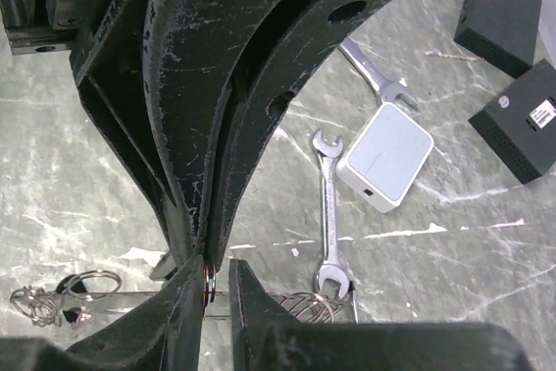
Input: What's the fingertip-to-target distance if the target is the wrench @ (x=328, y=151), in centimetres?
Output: Around 31.1 cm, I'd say.
